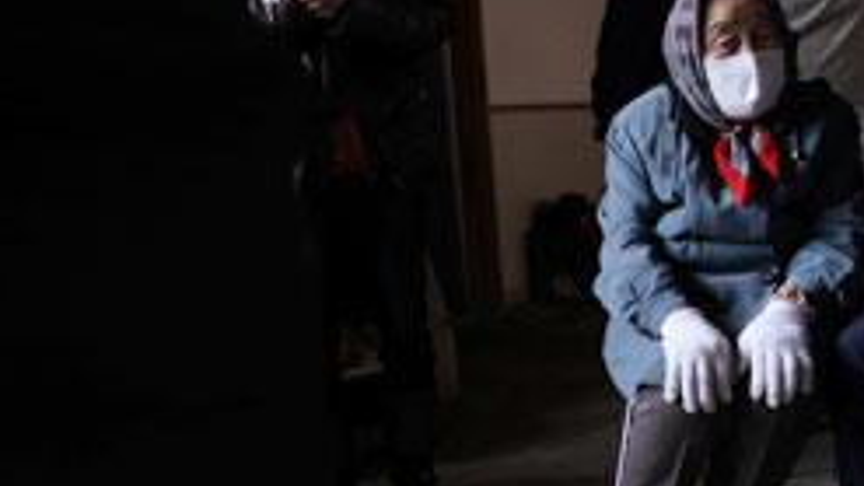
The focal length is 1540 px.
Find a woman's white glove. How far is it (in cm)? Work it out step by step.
Location: (778, 351)
Edges: (774, 407), (781, 298)
Span in the image = sqrt((781 - 774)**2 + (407 - 298)**2) = 109 px
Real span ~ 18.4 cm
Depth = focal length * real span / span in the image = 1540 * 18.4 / 109 = 260.0 cm
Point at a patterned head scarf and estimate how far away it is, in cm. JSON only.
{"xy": [690, 78], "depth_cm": 270.2}
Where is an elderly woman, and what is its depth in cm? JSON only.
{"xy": [722, 291], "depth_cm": 277.9}
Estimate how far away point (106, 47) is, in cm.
144.6
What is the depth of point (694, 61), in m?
2.688
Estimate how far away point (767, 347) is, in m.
2.596
